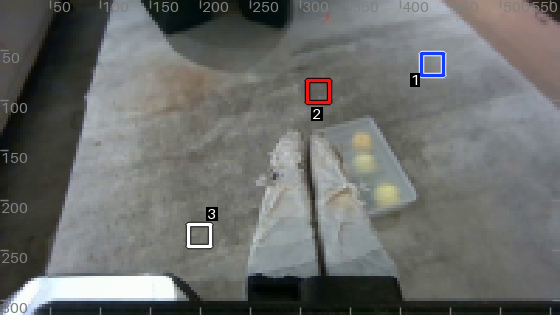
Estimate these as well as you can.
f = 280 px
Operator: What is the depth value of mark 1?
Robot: 40 inches.
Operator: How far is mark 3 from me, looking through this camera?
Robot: 29 inches.
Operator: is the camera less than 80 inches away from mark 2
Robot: Yes.
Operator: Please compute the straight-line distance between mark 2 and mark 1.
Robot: 17 inches.
